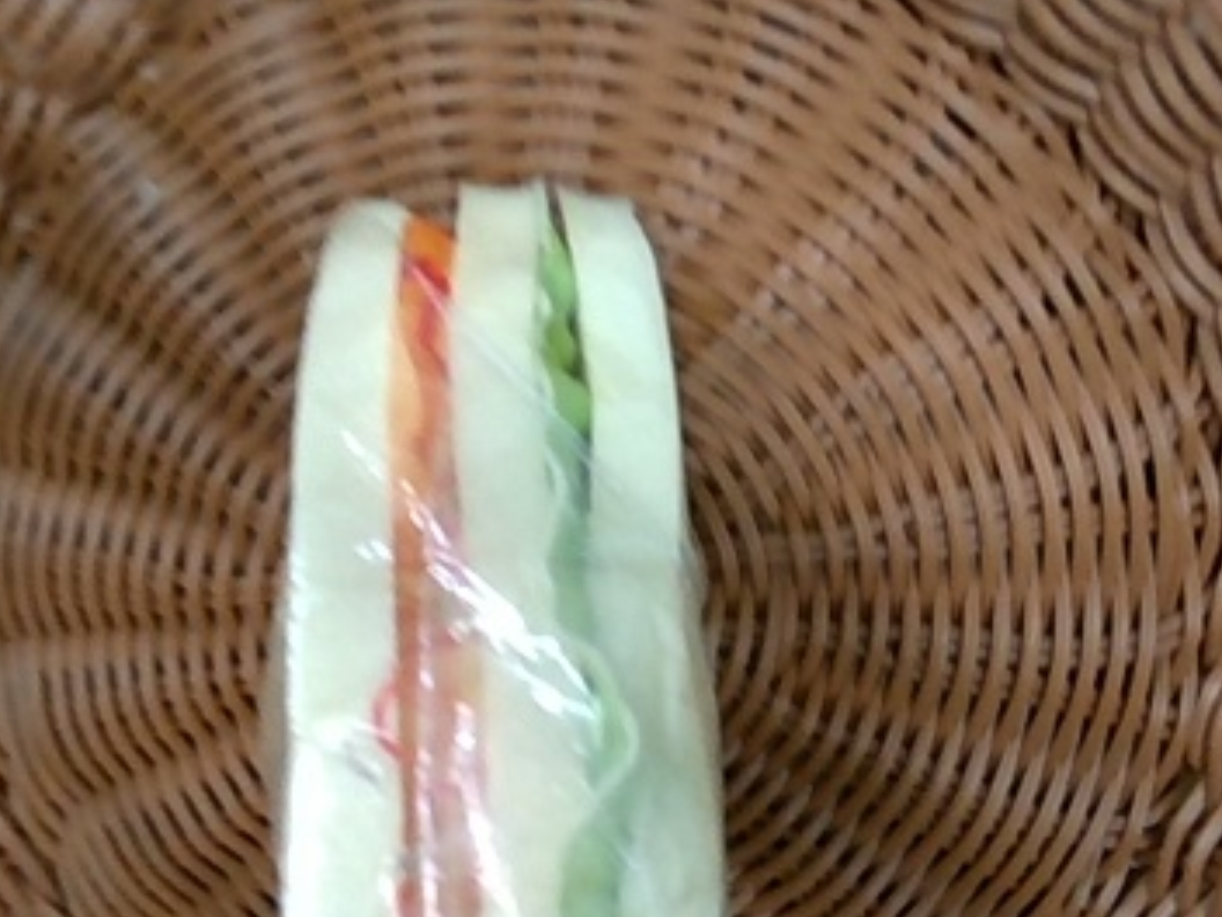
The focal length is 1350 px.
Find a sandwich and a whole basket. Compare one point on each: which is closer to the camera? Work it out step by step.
Sandwich: at (498, 821), depth: about 14.9 cm
Whole basket: at (1161, 449), depth: about 21.2 cm
Comparison: 14.9 < 21.2
Answer: sandwich
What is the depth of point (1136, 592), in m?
0.216
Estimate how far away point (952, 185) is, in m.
0.211
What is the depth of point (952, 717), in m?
0.224
